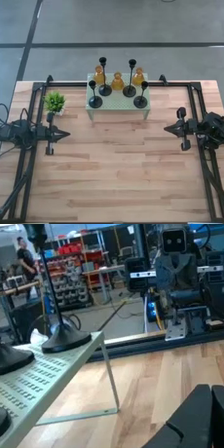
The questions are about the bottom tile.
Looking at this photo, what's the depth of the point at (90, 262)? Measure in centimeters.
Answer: 385 cm.
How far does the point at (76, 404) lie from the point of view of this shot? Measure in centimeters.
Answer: 62 cm.
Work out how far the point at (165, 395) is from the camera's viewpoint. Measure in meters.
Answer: 0.55 m.
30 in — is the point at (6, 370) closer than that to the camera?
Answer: Yes.
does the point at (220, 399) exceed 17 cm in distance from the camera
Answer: No.
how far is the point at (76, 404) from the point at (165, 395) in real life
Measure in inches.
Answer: 7 in.
